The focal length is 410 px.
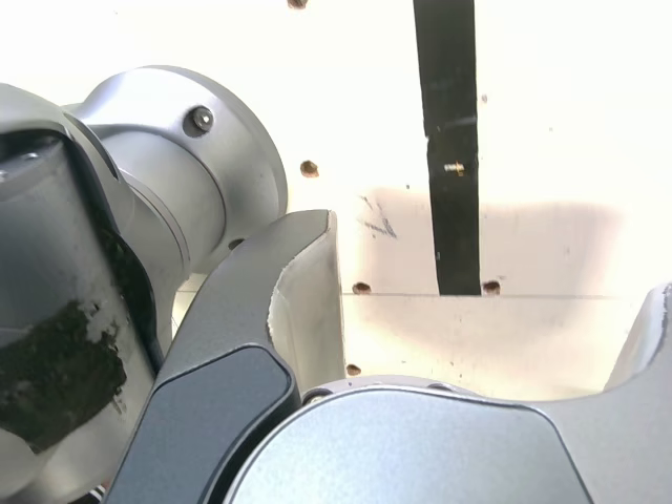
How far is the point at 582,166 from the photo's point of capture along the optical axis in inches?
6.16

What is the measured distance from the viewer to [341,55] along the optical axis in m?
0.155

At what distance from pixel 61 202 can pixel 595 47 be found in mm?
167

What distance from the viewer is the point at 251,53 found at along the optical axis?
6.38 inches

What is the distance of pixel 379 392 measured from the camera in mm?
61

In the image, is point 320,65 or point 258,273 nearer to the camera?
point 258,273

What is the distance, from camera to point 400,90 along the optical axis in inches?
6.18

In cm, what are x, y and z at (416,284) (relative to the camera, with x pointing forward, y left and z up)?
(20.7, -4.2, -1.6)

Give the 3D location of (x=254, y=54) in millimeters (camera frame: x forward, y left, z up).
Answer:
(162, 31, 79)

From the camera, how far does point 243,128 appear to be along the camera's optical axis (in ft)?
0.553

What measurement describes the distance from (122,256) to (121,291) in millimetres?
11

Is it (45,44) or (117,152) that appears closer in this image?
(117,152)

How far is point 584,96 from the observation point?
5.64 inches

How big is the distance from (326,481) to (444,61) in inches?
5.65

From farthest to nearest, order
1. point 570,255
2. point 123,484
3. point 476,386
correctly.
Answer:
1. point 476,386
2. point 570,255
3. point 123,484

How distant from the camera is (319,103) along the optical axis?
167 millimetres

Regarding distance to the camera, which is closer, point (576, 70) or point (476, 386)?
point (576, 70)

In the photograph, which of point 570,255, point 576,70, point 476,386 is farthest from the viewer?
point 476,386

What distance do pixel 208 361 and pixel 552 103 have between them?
14.6 centimetres

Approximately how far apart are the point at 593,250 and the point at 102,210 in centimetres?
18.7

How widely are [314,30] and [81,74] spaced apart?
0.113 metres

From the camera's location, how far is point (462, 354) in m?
0.228

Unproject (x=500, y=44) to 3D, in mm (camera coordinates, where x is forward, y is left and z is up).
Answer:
(141, -58, 72)
